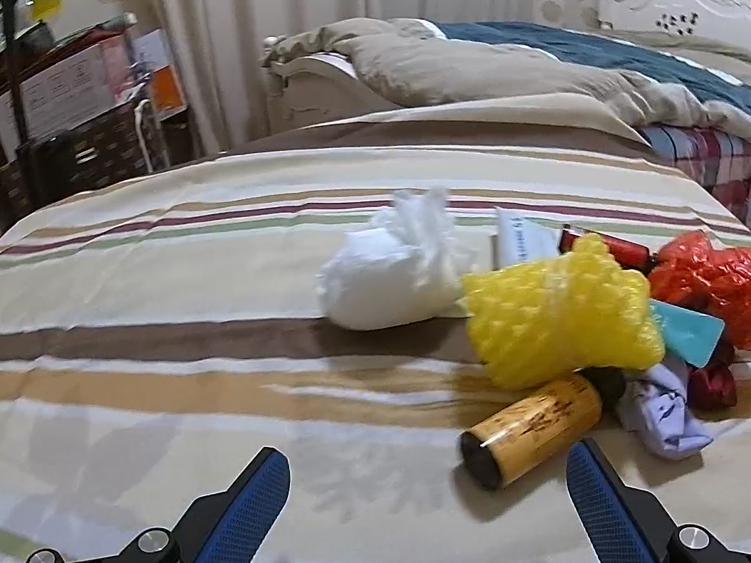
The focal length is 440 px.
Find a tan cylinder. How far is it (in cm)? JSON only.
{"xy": [527, 433], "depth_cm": 13.9}
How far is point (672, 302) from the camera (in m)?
0.184
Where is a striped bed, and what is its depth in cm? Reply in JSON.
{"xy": [135, 357], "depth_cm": 19.3}
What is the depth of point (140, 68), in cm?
107.0
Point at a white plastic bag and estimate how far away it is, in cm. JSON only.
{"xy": [381, 276], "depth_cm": 17.4}
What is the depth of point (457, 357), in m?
0.193
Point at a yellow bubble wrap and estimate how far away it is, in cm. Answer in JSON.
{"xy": [556, 315], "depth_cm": 14.8}
